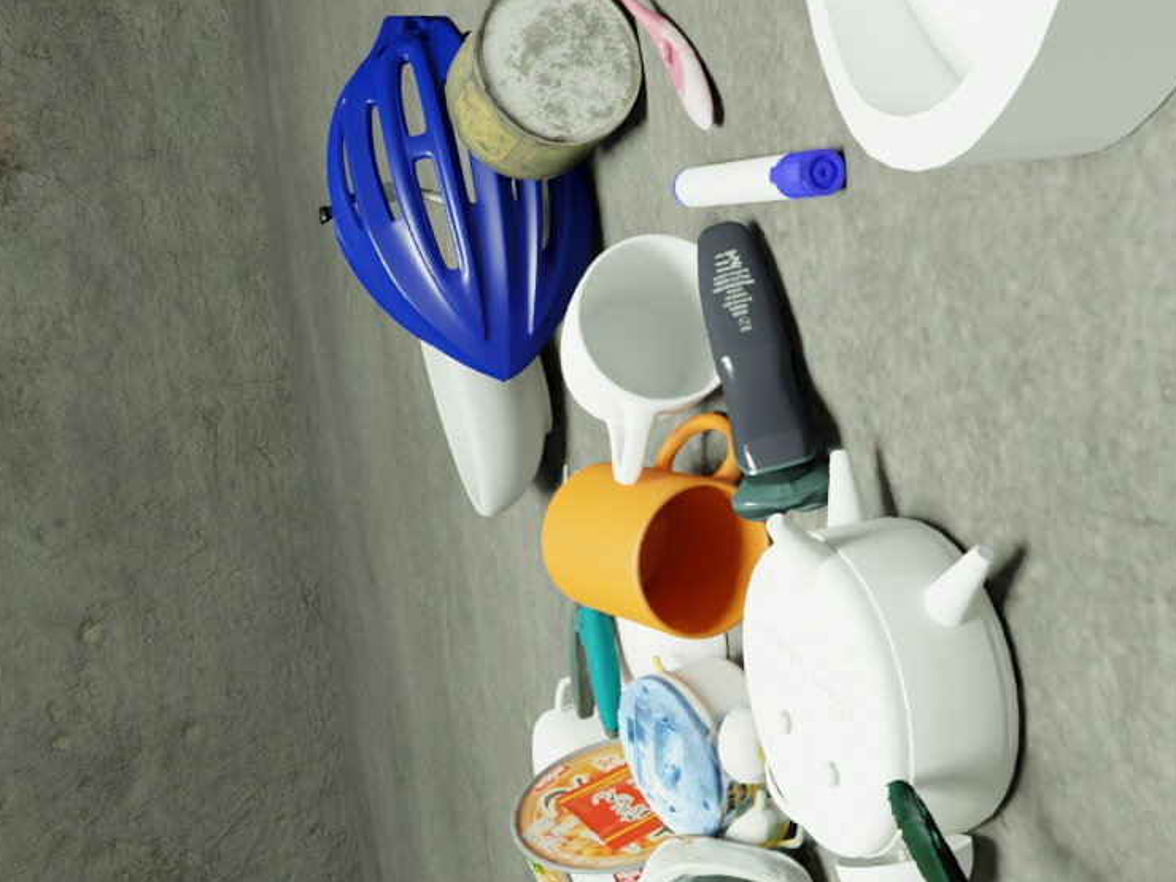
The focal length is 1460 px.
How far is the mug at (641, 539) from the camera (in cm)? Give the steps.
Edges: (541, 530), (767, 532)
Actual size ≈ 11.3 cm
Apparent size = √((767 − 541)² + (532 − 530)²) = 226 px
Depth = focal length × actual size / apparent size = 1460 × 11.3 / 226 = 73.0 cm
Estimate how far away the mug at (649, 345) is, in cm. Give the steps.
Edges: (602, 252), (641, 475)
Actual size ≈ 11.0 cm
Apparent size = √((641 − 602)² + (475 − 252)²) = 226 px
Depth = focal length × actual size / apparent size = 1460 × 11.0 / 226 = 71.1 cm
